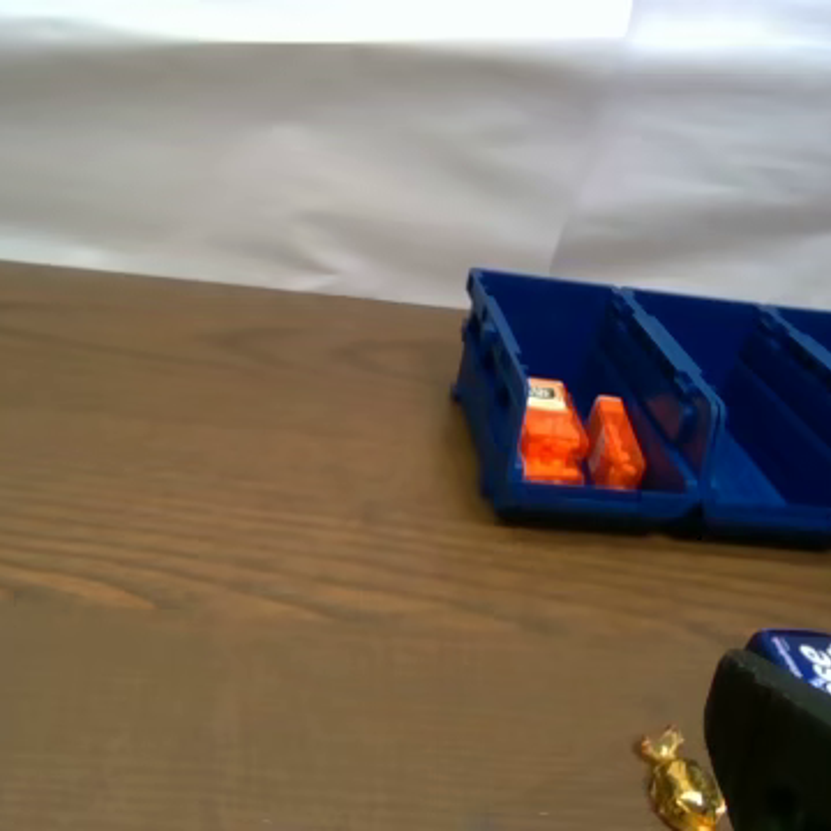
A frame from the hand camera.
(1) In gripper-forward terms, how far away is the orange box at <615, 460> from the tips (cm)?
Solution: 29.7 centimeters
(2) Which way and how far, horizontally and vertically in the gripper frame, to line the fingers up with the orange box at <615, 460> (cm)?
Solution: Right: 13.8 centimeters; down: 13.1 centimeters
